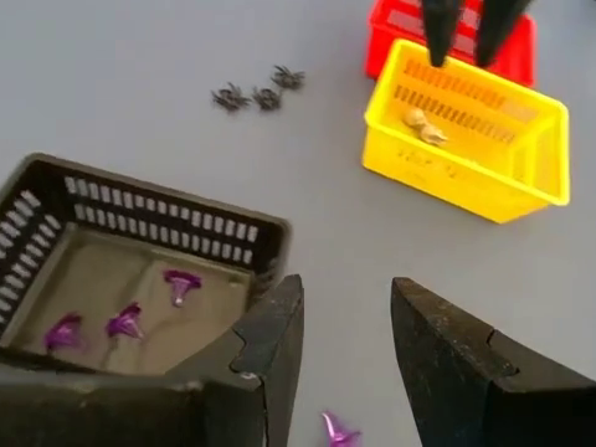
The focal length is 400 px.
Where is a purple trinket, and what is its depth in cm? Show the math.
Position in the image: (183, 279)
Endpoints: (182, 272), (182, 303)
Apparent size = 303 − 272 = 31 px
Real size ≈ 2.0 cm
Distance = focal length × real size / apparent size = 400 × 2.0 / 31 = 25.8 cm
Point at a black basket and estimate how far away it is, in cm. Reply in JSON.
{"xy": [58, 193], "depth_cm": 23.8}
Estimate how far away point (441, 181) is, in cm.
30.9
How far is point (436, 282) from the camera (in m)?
0.295
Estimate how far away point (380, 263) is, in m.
0.294
